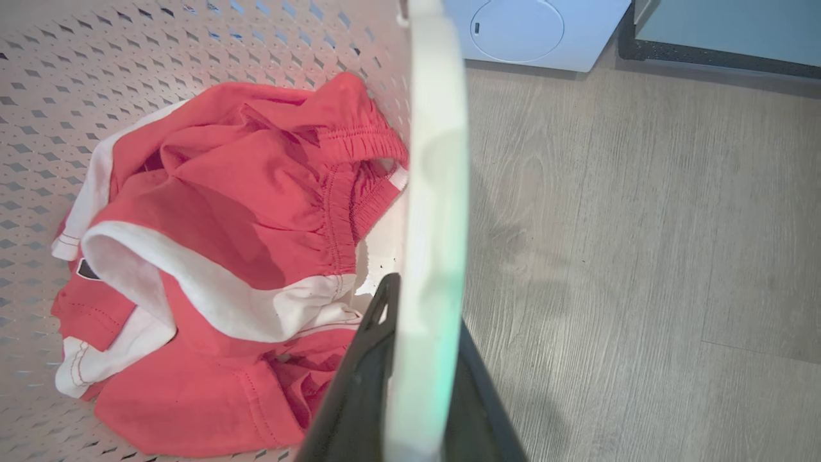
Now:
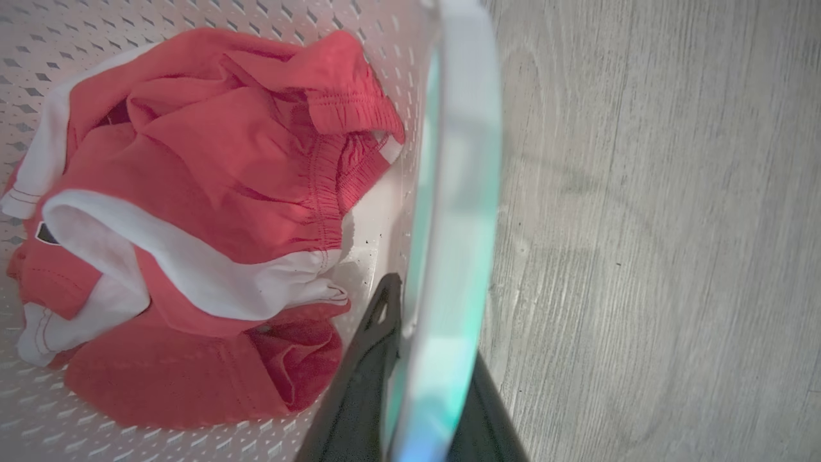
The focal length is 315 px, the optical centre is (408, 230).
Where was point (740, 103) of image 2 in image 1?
[646, 185]
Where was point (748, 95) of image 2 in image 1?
[650, 181]
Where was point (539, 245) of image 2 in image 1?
[543, 248]
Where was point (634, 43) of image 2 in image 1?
[589, 156]
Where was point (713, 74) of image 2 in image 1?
[631, 171]
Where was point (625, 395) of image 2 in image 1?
[591, 333]
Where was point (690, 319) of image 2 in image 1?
[625, 294]
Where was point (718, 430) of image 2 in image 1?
[649, 362]
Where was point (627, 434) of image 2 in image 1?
[594, 358]
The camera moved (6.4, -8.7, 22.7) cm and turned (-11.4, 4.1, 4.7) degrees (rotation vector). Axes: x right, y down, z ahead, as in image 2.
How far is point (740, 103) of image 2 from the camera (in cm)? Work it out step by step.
Match in image 1: (646, 185)
Lens distortion: too large to triangulate
Depth by eye ≈ 20.5 cm
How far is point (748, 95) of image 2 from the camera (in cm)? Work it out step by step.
Match in image 1: (650, 181)
Lens distortion: too large to triangulate
Depth by eye ≈ 20.4 cm
